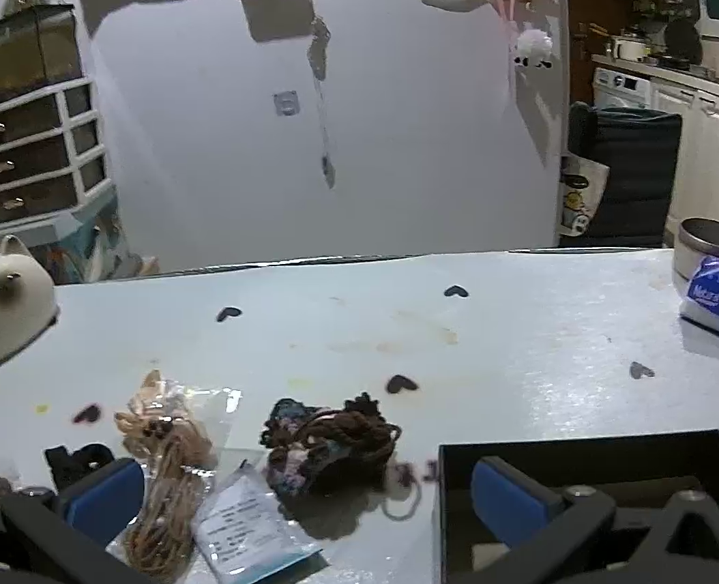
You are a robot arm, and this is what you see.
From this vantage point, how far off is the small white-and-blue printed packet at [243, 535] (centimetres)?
about 30.4 cm
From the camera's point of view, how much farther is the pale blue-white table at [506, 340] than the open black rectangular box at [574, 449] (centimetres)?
about 21.2 cm
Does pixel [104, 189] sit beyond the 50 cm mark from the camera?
yep
